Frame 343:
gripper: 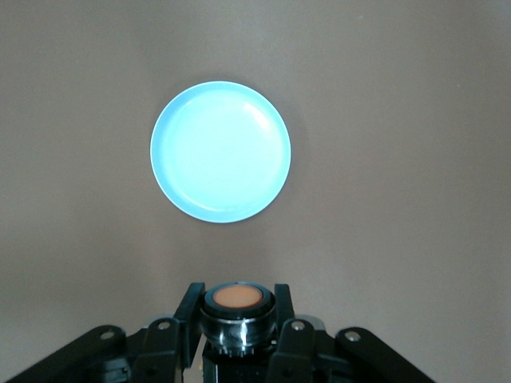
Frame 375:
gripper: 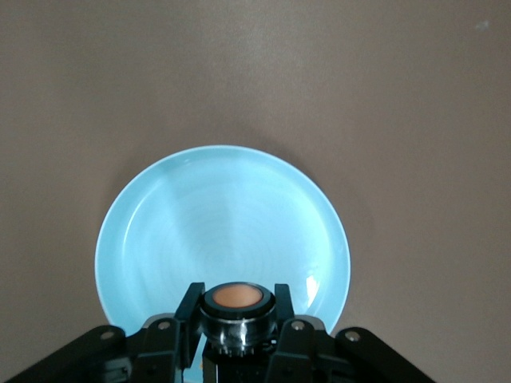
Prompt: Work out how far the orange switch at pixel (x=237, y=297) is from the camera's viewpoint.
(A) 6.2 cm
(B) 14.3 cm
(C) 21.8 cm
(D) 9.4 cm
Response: B

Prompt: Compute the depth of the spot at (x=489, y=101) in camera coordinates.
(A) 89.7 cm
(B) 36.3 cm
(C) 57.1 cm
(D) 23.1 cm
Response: D

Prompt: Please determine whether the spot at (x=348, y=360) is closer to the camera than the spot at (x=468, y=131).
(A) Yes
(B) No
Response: A

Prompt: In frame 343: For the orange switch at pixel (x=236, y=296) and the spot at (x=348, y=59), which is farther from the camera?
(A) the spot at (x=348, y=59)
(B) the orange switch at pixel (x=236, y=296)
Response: A

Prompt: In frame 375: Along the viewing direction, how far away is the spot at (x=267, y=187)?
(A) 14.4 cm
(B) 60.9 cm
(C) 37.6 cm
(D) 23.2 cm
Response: D

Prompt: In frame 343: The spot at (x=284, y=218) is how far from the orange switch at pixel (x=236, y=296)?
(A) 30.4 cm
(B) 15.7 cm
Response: A

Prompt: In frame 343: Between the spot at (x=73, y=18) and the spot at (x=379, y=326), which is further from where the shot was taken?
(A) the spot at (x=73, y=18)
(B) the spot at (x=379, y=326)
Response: B

